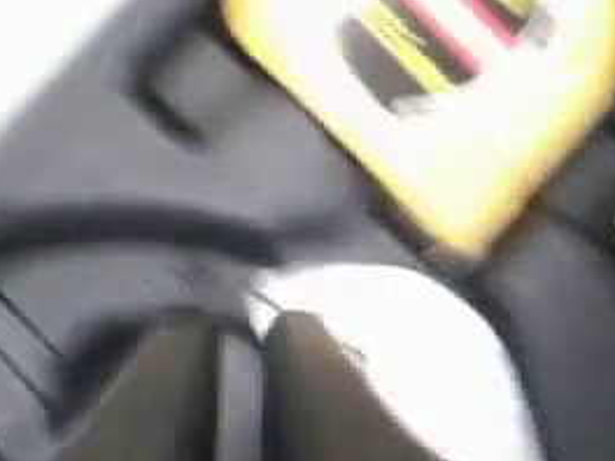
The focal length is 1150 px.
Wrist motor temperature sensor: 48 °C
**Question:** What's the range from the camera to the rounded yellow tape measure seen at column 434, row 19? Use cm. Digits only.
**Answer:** 19.5

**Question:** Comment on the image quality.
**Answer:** Blurry, with overexposed bright areas

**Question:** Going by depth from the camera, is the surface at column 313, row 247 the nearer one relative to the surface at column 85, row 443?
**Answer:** nope

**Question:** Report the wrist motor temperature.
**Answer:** The wrist motor temperature is 48 °C.

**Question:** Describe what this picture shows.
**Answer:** A blurry close-up shows two dark gripper fingers over a dark grey moulded surface, with a white rounded shape beside them and a yellow-edged object with a striped label at the upper right.

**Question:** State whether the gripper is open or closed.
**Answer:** Nearly closed, small gap

